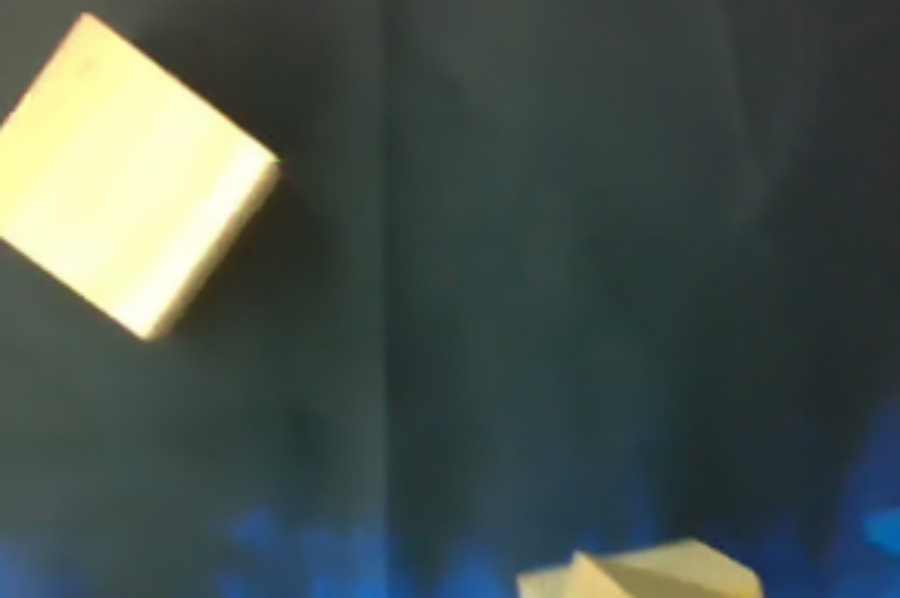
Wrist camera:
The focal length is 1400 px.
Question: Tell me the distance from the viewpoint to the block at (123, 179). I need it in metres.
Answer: Roughly 0.368 m.

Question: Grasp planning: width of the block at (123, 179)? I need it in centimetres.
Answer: 6.4 cm or so.

